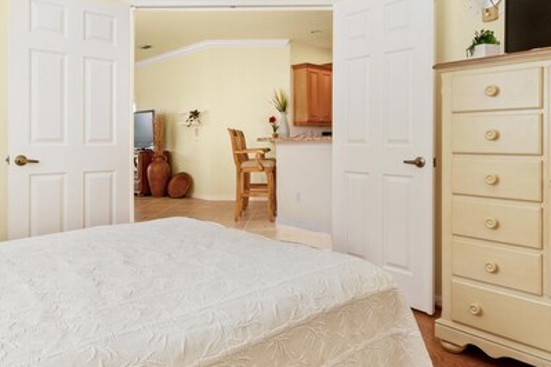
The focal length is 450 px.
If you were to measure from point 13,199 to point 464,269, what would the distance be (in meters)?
2.63

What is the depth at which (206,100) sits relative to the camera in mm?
7489

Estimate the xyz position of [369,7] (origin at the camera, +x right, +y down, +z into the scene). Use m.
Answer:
(0.63, -1.17, 2.91)

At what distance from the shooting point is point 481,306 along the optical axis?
2.16m

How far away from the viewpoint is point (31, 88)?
9.32ft

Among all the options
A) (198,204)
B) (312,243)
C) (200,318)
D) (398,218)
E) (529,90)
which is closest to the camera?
(200,318)

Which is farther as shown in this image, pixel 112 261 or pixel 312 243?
pixel 312 243

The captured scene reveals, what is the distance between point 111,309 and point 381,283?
0.78 m

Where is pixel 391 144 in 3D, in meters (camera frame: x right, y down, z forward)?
(0.75, -0.26, 2.87)

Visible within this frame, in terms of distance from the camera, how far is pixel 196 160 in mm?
7889

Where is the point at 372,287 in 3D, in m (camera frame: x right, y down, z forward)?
(0.29, 0.31, 1.37)

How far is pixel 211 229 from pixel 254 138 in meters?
5.53

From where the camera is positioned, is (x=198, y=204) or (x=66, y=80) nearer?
(x=66, y=80)

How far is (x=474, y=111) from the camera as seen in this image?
214cm

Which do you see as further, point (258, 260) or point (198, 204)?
point (198, 204)

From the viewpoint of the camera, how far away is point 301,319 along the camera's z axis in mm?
1151

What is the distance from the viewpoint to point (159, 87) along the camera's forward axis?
838 centimetres

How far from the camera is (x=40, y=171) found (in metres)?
2.92

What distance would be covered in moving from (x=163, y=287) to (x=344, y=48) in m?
2.37

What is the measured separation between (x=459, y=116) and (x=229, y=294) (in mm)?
1582

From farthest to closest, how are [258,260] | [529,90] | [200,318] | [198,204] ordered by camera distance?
[198,204] > [529,90] > [258,260] > [200,318]

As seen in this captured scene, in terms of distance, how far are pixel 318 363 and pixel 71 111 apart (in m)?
2.53

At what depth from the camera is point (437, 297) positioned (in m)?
2.89
